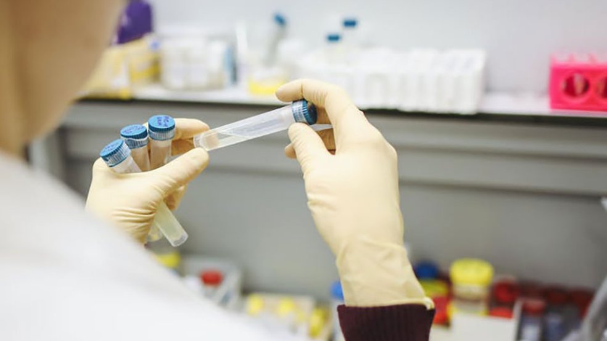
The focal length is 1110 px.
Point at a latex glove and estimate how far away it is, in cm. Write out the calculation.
Pixel: (353, 197)
Endpoints: (309, 79), (391, 304)
Size in the image = √((391 − 309)² + (304 − 79)²) = 239 px
Real size ≈ 19.0 cm
Depth = focal length × real size / size in the image = 1110 × 19.0 / 239 = 88.2 cm
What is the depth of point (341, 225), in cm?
87.2
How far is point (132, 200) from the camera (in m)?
0.934
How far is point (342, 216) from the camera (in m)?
0.875
